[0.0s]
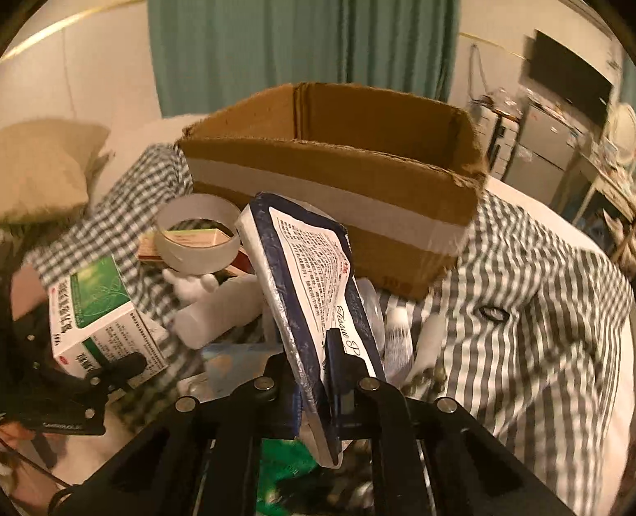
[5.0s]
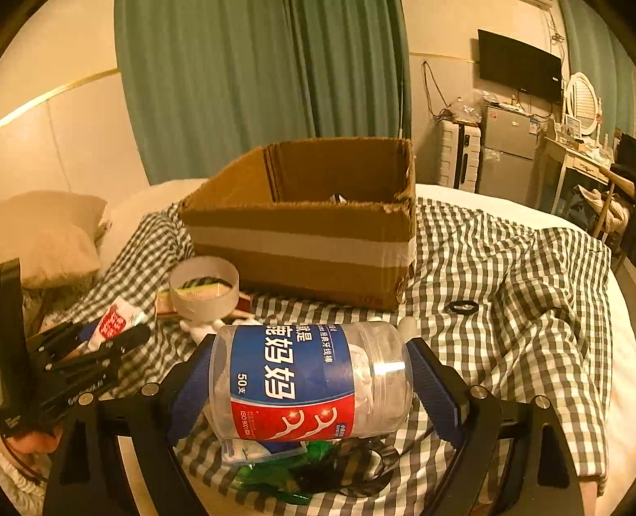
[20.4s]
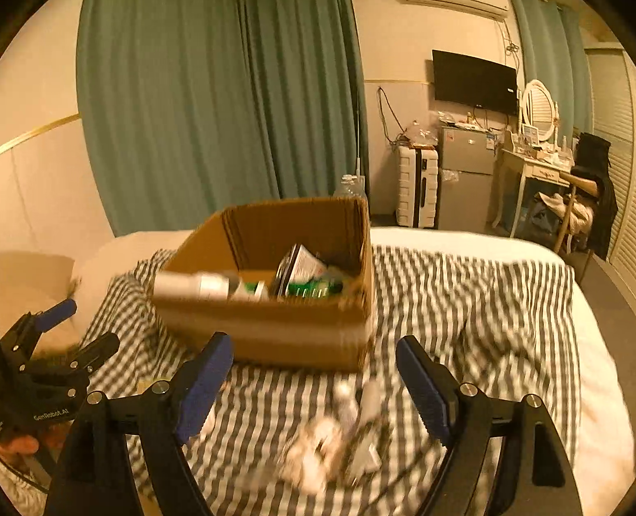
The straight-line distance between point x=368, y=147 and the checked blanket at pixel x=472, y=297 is 1.81 m.
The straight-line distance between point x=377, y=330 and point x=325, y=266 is 0.15 m.
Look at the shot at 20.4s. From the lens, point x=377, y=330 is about 0.35 m away.
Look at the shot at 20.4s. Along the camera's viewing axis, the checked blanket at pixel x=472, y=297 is 0.33 m out.
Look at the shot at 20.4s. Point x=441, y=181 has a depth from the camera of 1.48 m.
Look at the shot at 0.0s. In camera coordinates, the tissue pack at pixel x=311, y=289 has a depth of 0.10 m.
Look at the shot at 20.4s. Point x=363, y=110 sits 1.72 m from the camera.
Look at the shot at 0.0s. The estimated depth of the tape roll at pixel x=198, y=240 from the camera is 0.20 m.
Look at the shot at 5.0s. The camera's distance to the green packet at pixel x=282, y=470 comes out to 0.15 m.
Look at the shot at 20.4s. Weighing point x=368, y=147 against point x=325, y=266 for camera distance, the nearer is point x=325, y=266.
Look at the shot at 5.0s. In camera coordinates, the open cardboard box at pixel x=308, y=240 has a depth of 0.24 m.
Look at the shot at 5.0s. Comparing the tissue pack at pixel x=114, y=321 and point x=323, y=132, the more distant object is point x=323, y=132.
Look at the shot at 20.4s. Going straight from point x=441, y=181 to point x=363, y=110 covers 0.82 m.
